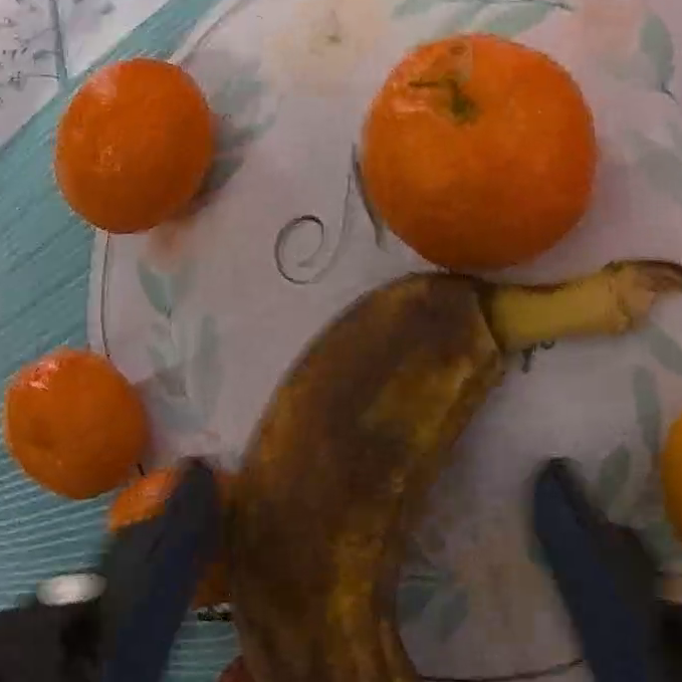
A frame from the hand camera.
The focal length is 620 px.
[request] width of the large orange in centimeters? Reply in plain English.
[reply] Side to side, the width of the large orange is about 4.3 cm.
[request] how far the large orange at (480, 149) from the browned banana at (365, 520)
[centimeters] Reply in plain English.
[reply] A string stretched from the large orange to the browned banana would measure 6.6 cm.
